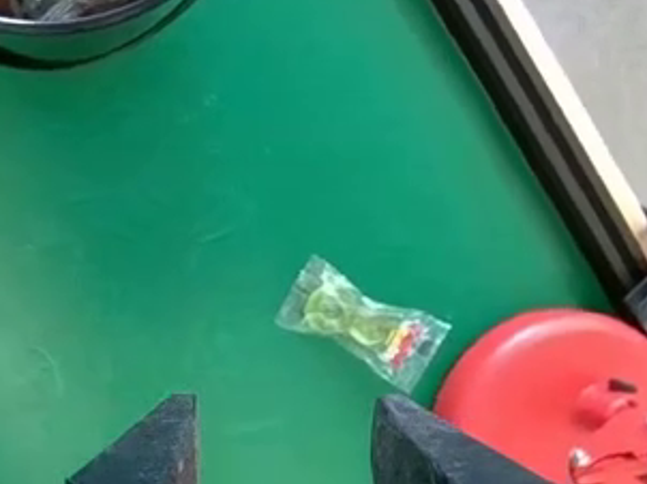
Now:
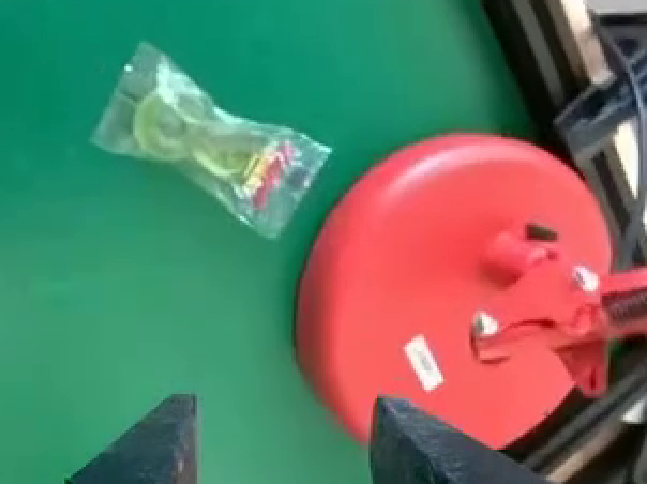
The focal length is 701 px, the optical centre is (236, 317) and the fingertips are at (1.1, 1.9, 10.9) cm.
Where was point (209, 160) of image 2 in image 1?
[359, 334]
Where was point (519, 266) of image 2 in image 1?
[604, 412]
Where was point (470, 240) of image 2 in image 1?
[562, 393]
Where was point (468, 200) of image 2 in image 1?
[558, 361]
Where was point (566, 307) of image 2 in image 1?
[644, 443]
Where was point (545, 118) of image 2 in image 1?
[617, 297]
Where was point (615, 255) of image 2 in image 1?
out of view
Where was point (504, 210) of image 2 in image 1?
[589, 369]
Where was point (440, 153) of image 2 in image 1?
[534, 325]
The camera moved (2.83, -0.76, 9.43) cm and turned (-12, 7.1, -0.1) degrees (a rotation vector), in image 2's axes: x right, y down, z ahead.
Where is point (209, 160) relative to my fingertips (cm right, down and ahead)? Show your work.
In image 1: (359, 334)
Lens distortion: small
Corrected for the turn = (359, 334) rotated by (12, -7.1, 0.1) degrees = (272, 186)
Parallax in x = 272 − 209 = 63 px
Pixels from centre = 272 − 236 = 36 px
Depth = (focal length × move right − pixels from centre × move ahead) / parallax = (701 × 2.83 − 36 × 9.43) / 63 = (1983.83 − 339.48) / 63 = 1644.35 / 63 = 26.1 cm
Right of the camera = (x − centre x) × depth / focal length = (209 − 236) × 26.1 / 701 = -1.0 cm
Down from the camera = (y − centre y) × depth / focal length = (160 − 317) × 26.1 / 701 = -5.8 cm
From the fingertips = (right, down, depth) − fingertips = (-1.0, -5.8, 26.1) − (1.1, 1.9, 10.9) = (-2.1, -7.7, 15.2) cm
Would the fingertips close on that exact spot? no
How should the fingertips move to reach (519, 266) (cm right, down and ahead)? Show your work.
In image 1: (604, 412)
Lens distortion: small, but the point shifts too little to triangulate reliably
Estimated depth ≈ 27.3 cm
Right of the camera = (x − centre x) × depth / focal length = (519 − 236) × 27.3 / 701 = 11.0 cm
Down from the camera = (y − centre y) × depth / focal length = (266 − 317) × 27.3 / 701 = -2.0 cm
From the fingertips = (right, down, depth) − fingertips = (11.0, -2.0, 27.3) − (1.1, 1.9, 10.9) = (9.9, -3.9, 16.4) cm
Would the fingertips close on that exact spot? no
